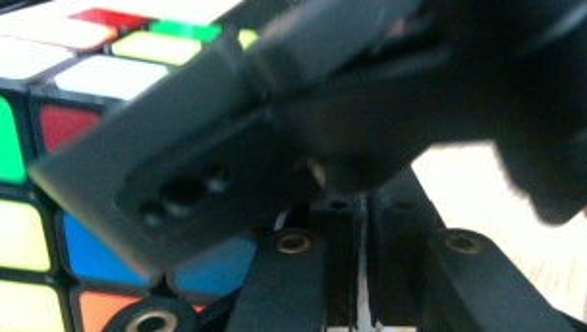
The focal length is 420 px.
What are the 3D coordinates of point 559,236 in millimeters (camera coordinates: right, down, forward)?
(126, 33, 192)

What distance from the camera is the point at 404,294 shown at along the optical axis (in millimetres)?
91

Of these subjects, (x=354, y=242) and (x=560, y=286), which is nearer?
(x=354, y=242)

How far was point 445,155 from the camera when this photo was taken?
0.775ft

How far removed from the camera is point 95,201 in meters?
0.077

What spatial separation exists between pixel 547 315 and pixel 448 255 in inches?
0.75

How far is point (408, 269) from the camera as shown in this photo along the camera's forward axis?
3.49 inches

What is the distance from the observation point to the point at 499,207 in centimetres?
20.6

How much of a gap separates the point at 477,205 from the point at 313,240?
0.153 meters

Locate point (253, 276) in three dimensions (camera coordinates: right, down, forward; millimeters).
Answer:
(-7, 20, 75)

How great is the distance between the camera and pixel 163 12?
38.4 cm

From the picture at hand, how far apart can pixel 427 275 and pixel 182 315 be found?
0.046m

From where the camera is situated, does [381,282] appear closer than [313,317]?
No

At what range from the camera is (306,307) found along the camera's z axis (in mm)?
67

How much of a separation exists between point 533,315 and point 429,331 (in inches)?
1.01

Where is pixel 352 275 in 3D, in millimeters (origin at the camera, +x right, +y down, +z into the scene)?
(13, 24, 93)

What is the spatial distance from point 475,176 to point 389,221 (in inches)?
6.16

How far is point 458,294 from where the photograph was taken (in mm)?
68

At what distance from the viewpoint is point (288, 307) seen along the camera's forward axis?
6.7 cm

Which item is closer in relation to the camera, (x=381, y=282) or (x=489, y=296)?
(x=489, y=296)

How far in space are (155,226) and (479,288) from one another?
5.8cm

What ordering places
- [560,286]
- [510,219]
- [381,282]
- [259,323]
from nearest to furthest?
1. [259,323]
2. [381,282]
3. [560,286]
4. [510,219]

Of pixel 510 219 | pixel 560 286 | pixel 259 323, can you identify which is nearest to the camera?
pixel 259 323
